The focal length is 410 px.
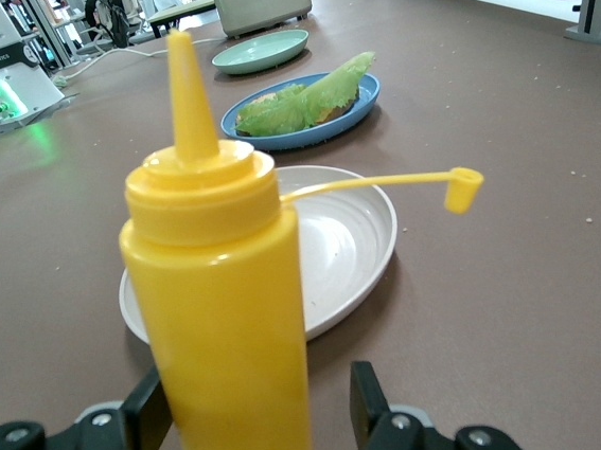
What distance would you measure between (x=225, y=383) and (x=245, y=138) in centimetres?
37.7

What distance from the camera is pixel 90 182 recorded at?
51.6 cm

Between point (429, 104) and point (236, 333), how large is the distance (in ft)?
1.414

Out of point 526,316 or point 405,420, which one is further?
point 526,316

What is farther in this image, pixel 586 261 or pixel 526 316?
pixel 586 261

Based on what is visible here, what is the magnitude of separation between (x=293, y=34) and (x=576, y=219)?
2.359ft

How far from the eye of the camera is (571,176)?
0.994ft

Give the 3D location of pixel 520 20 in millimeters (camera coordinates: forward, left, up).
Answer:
(627, -335, 311)

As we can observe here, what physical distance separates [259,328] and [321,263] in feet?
0.600

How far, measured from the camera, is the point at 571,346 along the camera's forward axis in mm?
199

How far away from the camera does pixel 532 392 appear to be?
0.186 m

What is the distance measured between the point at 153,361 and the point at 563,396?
0.723ft

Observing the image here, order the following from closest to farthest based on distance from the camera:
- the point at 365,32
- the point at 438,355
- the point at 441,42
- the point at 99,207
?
1. the point at 438,355
2. the point at 99,207
3. the point at 441,42
4. the point at 365,32

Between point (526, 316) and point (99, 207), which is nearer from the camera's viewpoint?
point (526, 316)

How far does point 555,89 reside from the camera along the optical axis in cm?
42.2

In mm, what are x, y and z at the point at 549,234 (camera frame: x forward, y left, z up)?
(261, -158, -6)

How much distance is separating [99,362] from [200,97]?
228 millimetres

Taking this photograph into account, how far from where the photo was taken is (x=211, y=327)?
0.314ft

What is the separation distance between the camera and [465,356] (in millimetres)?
207

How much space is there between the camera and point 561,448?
0.544 feet

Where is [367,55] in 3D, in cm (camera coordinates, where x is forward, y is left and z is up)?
(43.2, -7.0, 17.8)

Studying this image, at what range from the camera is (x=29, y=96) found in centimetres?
93.0

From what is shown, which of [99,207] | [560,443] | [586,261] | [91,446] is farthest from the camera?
[99,207]
